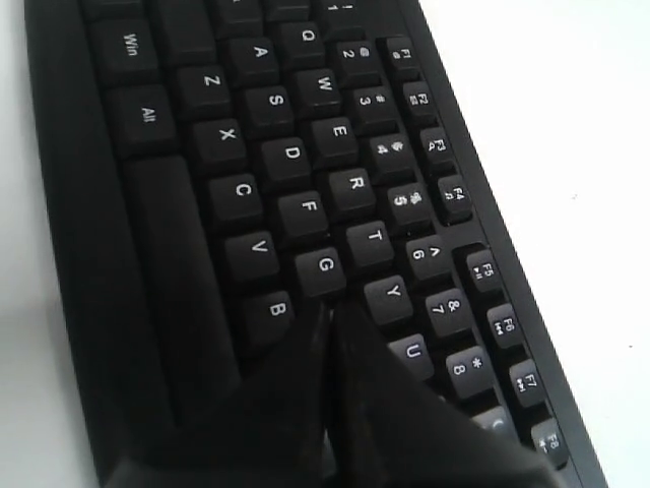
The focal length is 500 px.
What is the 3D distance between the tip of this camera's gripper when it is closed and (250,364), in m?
0.03

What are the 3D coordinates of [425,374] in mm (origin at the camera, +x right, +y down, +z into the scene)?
(31, 46, 154)

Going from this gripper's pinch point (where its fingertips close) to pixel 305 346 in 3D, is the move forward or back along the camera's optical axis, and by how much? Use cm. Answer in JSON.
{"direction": "back", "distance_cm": 2.8}

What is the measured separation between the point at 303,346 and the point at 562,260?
0.17m

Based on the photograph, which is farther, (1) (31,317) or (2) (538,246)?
(2) (538,246)

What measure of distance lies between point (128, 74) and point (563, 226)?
18.7 centimetres

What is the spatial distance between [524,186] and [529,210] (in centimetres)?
1.2

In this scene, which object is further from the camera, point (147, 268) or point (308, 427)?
point (147, 268)

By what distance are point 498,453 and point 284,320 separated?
94 mm

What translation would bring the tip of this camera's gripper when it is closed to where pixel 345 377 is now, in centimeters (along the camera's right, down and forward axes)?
(0.2, -0.8, -3.5)

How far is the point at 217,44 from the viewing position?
0.17 m

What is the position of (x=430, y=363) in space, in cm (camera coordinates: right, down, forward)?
(3.3, 4.3, 15.6)

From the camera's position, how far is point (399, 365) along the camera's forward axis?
0.284 ft

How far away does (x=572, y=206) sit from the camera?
23.1 cm

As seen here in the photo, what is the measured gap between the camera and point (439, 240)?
6.70 inches

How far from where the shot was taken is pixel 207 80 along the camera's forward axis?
6.33 inches

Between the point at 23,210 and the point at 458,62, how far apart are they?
0.19 metres

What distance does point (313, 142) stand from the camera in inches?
6.56

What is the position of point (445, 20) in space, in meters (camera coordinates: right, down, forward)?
(0.057, -0.096, 0.239)

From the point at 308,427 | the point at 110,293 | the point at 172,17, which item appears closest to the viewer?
the point at 308,427

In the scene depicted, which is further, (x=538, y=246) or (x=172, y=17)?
(x=538, y=246)

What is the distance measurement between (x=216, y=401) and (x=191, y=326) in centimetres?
2.1

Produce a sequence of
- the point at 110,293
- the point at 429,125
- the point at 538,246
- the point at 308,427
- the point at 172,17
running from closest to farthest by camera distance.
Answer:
1. the point at 308,427
2. the point at 110,293
3. the point at 172,17
4. the point at 429,125
5. the point at 538,246

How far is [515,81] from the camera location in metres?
0.24

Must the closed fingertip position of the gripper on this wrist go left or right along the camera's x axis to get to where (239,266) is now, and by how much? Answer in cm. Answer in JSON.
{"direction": "left", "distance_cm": 2.6}

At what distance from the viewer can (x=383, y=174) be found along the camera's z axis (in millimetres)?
172

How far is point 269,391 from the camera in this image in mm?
75
